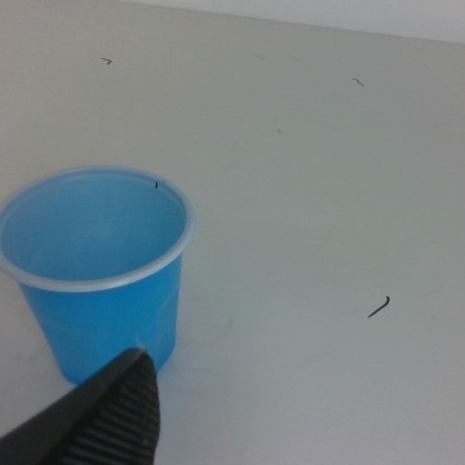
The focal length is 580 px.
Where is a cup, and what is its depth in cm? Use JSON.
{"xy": [94, 264], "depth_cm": 25.2}
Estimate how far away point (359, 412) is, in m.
0.251
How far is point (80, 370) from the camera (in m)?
0.235
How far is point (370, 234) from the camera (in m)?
0.348
